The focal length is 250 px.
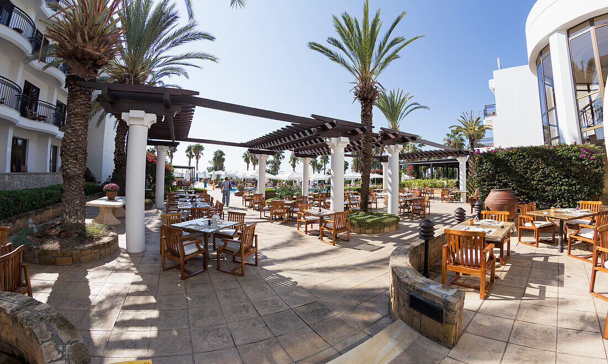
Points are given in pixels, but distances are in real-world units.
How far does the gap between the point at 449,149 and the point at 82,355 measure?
54.5ft

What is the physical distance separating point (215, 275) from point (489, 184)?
10.6 meters

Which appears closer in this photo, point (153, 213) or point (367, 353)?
point (367, 353)

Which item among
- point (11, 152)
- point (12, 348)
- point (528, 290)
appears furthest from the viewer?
point (11, 152)

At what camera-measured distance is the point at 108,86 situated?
5.13 metres

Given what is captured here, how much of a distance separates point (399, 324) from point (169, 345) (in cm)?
241

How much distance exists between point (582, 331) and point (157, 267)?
19.9ft

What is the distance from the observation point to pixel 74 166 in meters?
5.47

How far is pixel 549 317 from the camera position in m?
2.92

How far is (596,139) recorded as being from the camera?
31.0 ft

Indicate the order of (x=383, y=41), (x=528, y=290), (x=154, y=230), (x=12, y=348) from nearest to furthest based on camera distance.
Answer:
(x=12, y=348) < (x=528, y=290) < (x=154, y=230) < (x=383, y=41)

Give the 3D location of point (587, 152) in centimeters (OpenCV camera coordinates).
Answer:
(896, -94, 786)

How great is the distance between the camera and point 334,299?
11.5ft

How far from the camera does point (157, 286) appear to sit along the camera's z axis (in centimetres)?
388

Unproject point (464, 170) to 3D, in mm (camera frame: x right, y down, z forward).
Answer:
(11592, -841, 18031)

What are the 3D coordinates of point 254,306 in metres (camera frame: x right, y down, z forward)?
(-0.66, 1.66, 3.30)

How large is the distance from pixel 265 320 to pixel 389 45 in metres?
10.1

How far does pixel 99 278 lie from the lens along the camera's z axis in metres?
4.13

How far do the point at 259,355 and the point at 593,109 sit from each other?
14596 mm

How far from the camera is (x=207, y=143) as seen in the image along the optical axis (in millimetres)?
12516

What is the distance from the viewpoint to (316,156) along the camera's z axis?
1748 centimetres

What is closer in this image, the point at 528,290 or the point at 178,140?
the point at 528,290

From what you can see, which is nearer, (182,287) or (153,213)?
(182,287)
